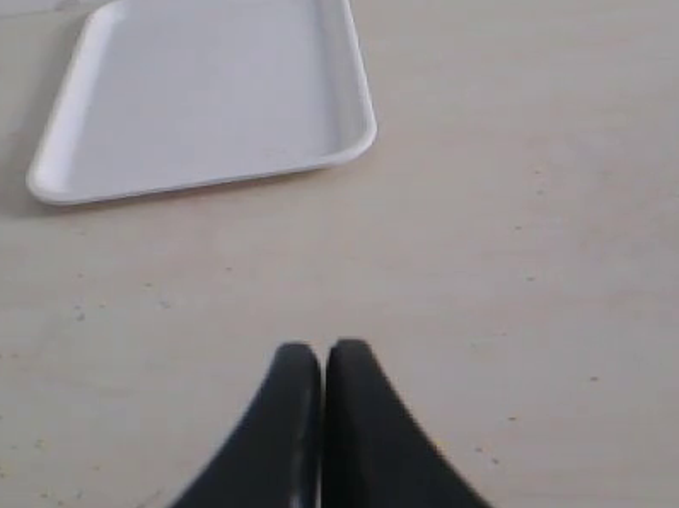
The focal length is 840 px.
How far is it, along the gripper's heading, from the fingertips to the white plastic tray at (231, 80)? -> 0.429 meters in the pointing direction.
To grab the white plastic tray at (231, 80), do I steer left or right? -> I'd say left.
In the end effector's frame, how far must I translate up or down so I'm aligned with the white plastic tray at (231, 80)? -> Move the gripper 0.059 meters down.
